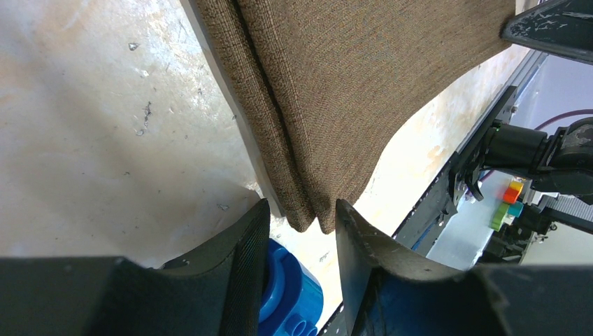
### i need the depth for the spot at (282, 263)
(in inches) Reply in plain English.
Maybe 5.7in.

### I'd like to know how much farther the spot at (490, 62) is than the spot at (92, 252) from where the camera is. (in inches) Reply in plain English.
Around 9.4in, I think.

### Depth of the spot at (297, 134) from the viewer? (in inches) Reply in plain English.
5.3in, roughly.

### Looking at this photo, what's the depth of the spot at (58, 164)? (in inches) Reply in plain English.
It's about 3.4in away.

### How far apart, point to point, are the spot at (297, 134) and the spot at (490, 62)? (in inches) Reply in plain English.
Just about 12.4in.

### In the actual world, the spot at (225, 183) is how far from the spot at (92, 252)? (in inches) Reply in plain English.
The distance is about 2.1in.

### distance from camera to the spot at (65, 129)? (in inches) Reply in plain English.
I'd say 3.3in.

